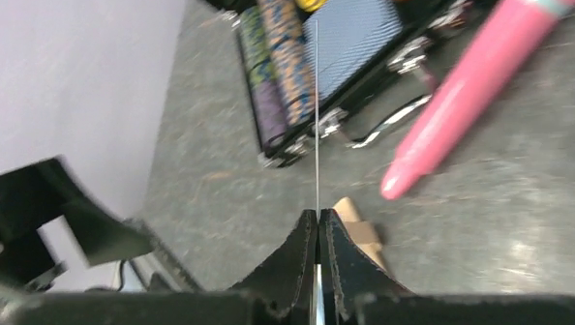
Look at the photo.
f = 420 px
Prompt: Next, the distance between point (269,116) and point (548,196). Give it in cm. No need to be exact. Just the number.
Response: 26

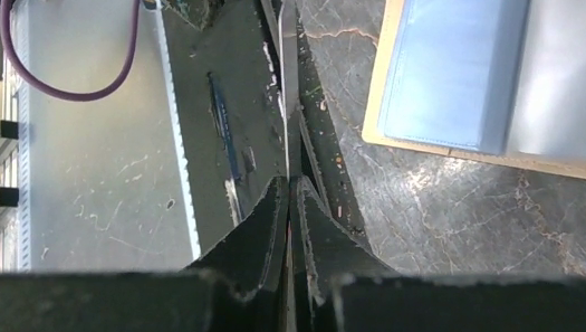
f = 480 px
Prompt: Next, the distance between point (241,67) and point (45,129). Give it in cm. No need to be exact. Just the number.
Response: 40

